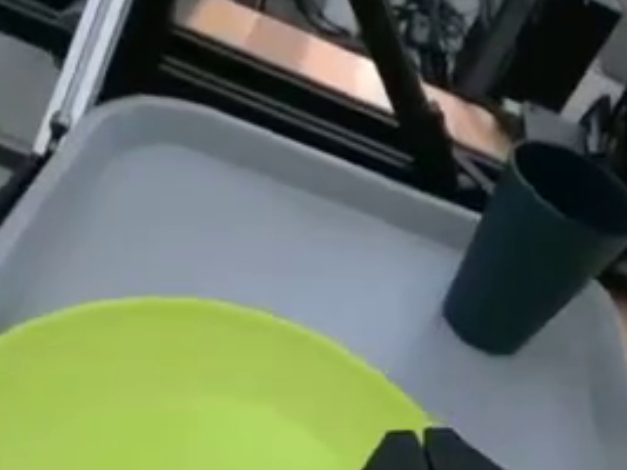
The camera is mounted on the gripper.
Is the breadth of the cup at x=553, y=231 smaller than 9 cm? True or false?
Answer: True
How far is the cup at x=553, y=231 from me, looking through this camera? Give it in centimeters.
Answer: 37.8 cm
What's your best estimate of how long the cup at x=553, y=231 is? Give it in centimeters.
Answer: 12.3 cm
